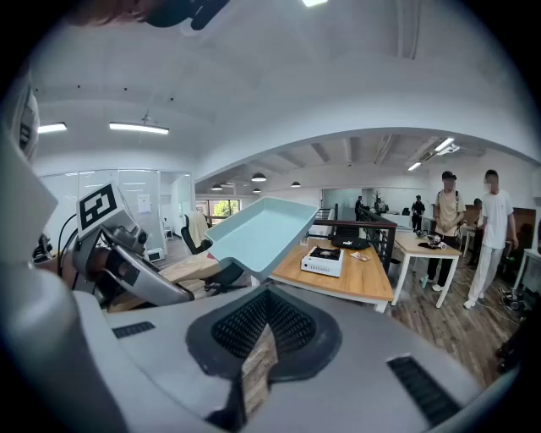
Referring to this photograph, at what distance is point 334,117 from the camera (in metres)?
1.318

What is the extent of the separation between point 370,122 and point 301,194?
554.1 centimetres

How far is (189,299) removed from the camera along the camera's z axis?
0.376ft

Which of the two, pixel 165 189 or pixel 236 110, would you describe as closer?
pixel 236 110

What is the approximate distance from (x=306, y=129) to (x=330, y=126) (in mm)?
349

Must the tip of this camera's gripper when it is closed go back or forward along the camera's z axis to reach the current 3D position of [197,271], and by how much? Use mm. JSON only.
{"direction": "forward", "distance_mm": 38}

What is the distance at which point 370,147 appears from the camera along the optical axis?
3.794 m

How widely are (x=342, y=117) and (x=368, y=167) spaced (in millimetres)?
5133

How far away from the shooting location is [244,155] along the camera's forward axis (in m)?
2.260

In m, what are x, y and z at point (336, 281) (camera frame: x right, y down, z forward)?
(0.393, 0.366, 0.677)

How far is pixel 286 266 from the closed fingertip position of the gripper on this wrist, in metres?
0.864

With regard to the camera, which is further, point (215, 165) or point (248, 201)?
point (248, 201)

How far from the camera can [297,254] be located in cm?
111.9

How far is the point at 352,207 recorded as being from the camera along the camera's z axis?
5660 mm

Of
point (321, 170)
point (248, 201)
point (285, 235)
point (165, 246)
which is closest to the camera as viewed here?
point (285, 235)

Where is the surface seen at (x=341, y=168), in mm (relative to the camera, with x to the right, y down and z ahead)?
(3367, -2468, 5416)

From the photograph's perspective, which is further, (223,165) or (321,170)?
(321,170)

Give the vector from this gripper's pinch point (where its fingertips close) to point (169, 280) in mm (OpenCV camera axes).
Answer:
(-114, 19, 15)

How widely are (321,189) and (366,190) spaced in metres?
2.193

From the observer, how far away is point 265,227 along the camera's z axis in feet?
0.946

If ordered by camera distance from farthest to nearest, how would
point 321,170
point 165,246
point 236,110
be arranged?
point 321,170 > point 165,246 > point 236,110

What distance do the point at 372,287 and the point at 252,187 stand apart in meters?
7.498

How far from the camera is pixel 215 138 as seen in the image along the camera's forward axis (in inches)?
110.09

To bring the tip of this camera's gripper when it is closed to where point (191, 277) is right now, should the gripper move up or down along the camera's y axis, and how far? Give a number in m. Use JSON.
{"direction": "down", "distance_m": 0.021}

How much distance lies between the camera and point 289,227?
0.278 metres

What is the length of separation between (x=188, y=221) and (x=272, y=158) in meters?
4.884

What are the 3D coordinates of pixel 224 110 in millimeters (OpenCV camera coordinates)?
(-1105, -2634, 2402)
